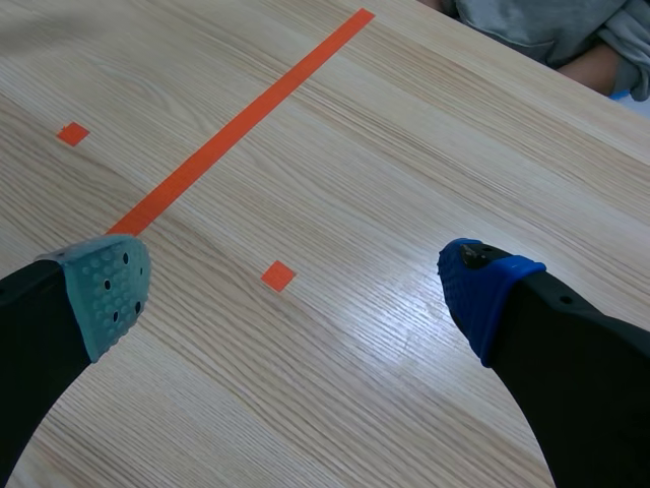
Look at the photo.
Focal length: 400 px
Q1. What's the distance from my viewpoint to the spot at pixel [215, 147]?
A1. 0.352 m

Q2. Distance of the spot at pixel [322, 45] from the lens?
A2. 0.432 m

Q3. Please tell me the depth of the spot at pixel [556, 364] as seen from the camera.
A3. 0.078 m

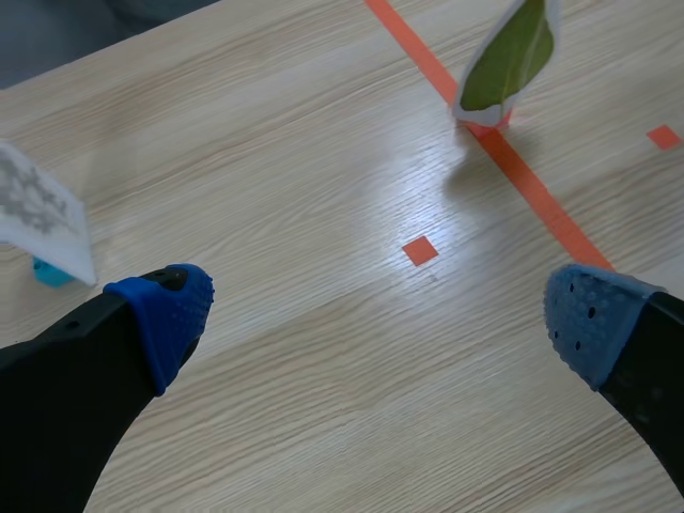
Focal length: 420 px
Q4. What's the distance from my viewpoint to the spot at pixel [639, 92]?
A4. 0.341 m

Q5. Distance of the spot at pixel [317, 81] from the lens?
A5. 0.398 m

Q6. Please tell me the depth of the spot at pixel [230, 126] as seen from the camera.
A6. 0.392 m

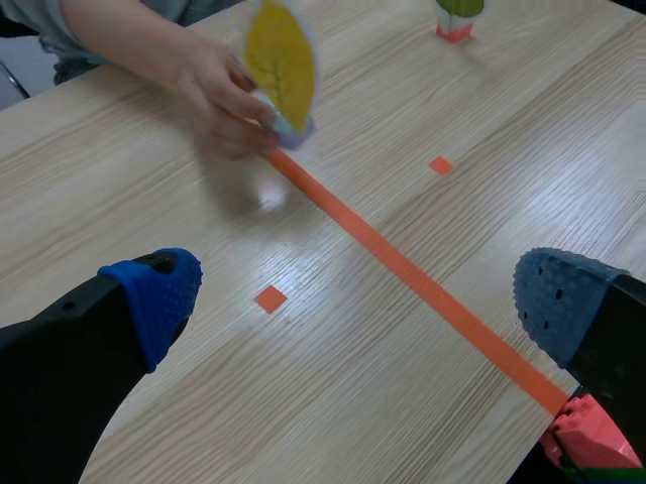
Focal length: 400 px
Q7. What's the distance from my viewpoint to the spot at pixel [416, 207]?
A7. 0.369 m

Q8. Distance of the spot at pixel [586, 79] from the lens?
A8. 0.452 m

Q9. Please tell me the depth of the spot at pixel [139, 110] as seen from the camera.
A9. 0.436 m

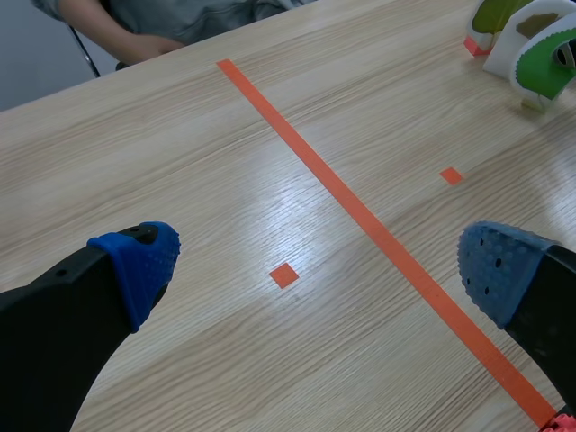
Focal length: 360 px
Q10. What's the distance from my viewpoint to the spot at pixel [51, 158]?
A10. 0.404 m

Q11. Distance of the spot at pixel [184, 331] from the lens?
A11. 0.301 m

Q12. Please tell me the depth of the spot at pixel [66, 161] as seen from the camera.
A12. 0.402 m

